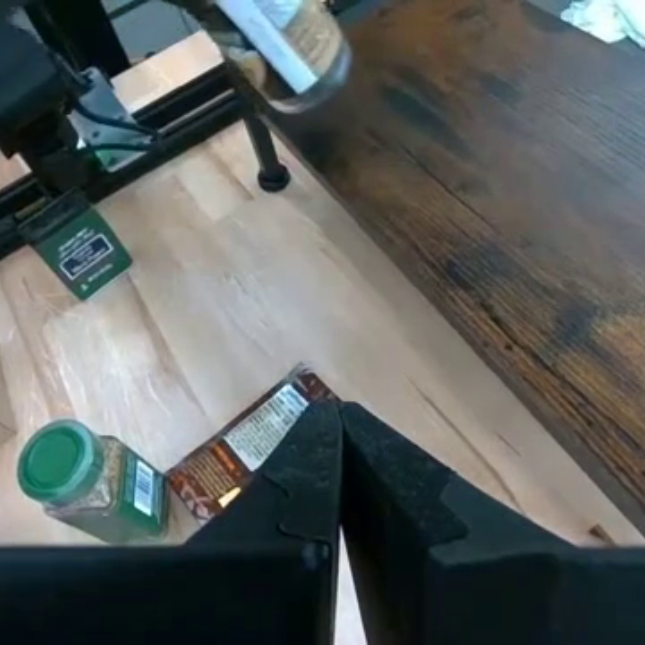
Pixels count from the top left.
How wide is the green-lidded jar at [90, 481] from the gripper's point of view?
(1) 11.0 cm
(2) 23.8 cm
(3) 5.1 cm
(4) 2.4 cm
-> (3) 5.1 cm
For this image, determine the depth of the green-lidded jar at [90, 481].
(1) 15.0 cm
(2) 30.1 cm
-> (2) 30.1 cm
